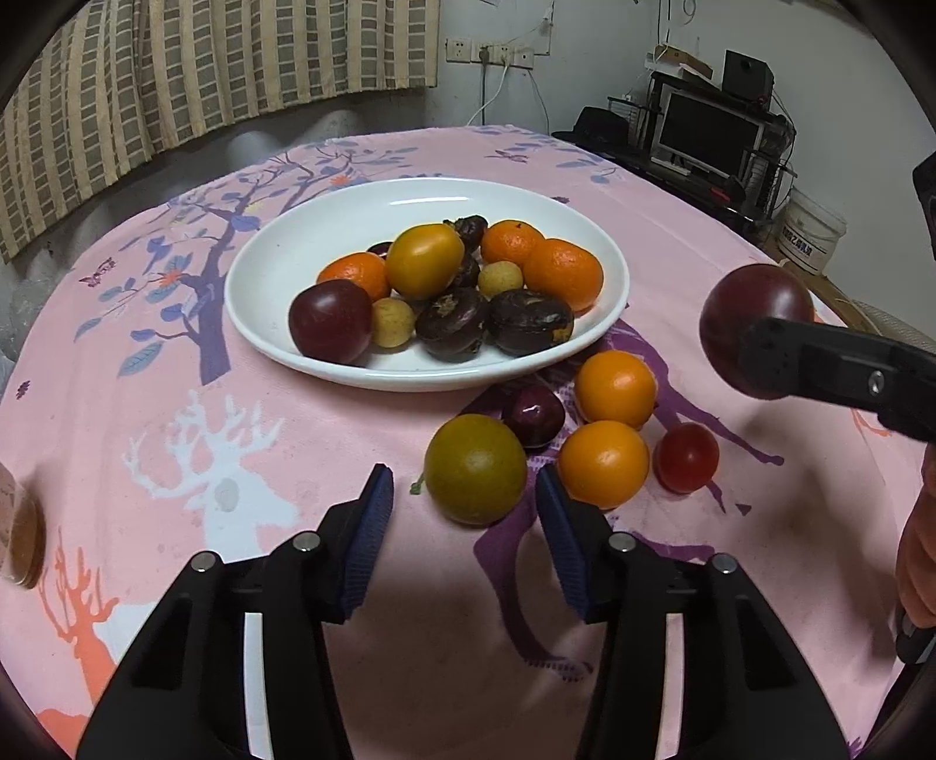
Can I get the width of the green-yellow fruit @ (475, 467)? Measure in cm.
~3.6 centimeters
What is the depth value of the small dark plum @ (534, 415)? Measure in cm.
~13.6 centimeters
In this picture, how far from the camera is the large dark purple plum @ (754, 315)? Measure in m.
~0.067 meters
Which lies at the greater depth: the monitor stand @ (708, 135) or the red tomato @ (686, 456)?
The monitor stand
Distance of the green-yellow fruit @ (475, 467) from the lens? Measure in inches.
~4.5 inches
